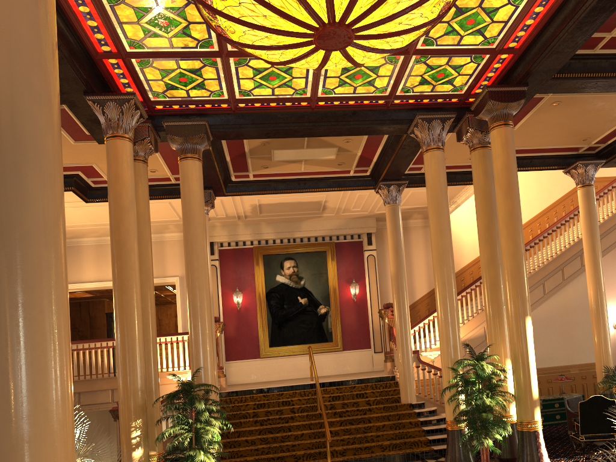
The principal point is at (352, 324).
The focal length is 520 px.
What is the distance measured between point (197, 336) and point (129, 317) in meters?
1.14

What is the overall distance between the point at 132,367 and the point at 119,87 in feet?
13.0

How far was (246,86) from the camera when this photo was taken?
25.2 ft

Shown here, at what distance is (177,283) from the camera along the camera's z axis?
15970mm

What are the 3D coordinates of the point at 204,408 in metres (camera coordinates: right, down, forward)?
(-1.94, 1.13, 7.06)

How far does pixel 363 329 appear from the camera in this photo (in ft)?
54.0

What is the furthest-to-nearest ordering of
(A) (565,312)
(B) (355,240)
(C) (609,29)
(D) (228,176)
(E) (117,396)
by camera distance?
(B) (355,240)
(A) (565,312)
(E) (117,396)
(D) (228,176)
(C) (609,29)

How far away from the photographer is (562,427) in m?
12.1

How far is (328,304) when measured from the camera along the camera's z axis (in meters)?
16.4

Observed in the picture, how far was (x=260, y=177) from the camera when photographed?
1157cm

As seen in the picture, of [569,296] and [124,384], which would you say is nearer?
[124,384]

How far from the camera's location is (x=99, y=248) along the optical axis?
15815mm

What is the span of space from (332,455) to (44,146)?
831 cm

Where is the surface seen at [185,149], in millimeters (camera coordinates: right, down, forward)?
(-2557, -2690, 8053)

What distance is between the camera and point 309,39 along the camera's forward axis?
5769mm

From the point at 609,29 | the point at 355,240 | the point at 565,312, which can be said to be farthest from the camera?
the point at 355,240

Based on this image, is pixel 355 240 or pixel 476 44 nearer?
pixel 476 44

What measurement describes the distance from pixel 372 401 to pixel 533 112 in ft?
21.5

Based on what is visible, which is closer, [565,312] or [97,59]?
[97,59]

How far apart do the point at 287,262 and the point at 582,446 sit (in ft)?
34.0

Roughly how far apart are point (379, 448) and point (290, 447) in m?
1.74

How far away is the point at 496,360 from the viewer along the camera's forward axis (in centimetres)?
853

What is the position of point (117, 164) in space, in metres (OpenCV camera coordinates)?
(-3.17, -2.17, 7.10)
